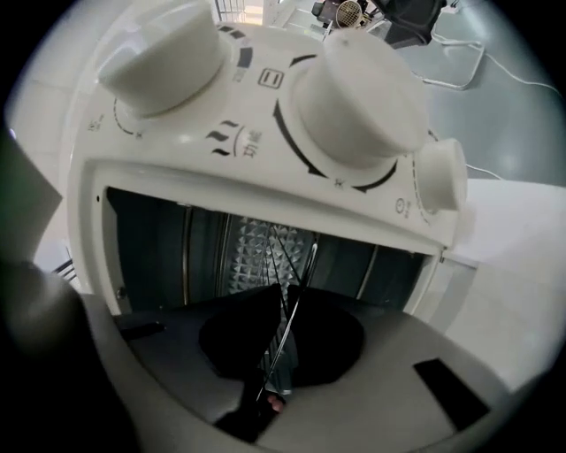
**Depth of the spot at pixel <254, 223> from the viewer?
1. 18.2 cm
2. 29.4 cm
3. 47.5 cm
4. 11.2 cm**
2. 29.4 cm

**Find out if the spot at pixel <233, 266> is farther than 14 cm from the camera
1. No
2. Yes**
2. Yes

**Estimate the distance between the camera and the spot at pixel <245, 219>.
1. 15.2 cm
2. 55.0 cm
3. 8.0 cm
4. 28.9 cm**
4. 28.9 cm

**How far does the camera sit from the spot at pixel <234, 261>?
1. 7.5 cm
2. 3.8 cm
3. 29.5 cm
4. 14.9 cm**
3. 29.5 cm

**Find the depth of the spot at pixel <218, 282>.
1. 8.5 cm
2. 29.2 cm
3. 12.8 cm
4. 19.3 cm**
2. 29.2 cm

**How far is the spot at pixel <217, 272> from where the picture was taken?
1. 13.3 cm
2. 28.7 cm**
2. 28.7 cm

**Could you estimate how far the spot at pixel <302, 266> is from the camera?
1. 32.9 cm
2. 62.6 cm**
1. 32.9 cm

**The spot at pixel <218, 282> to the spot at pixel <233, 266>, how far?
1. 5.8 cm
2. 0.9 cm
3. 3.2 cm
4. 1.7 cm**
1. 5.8 cm

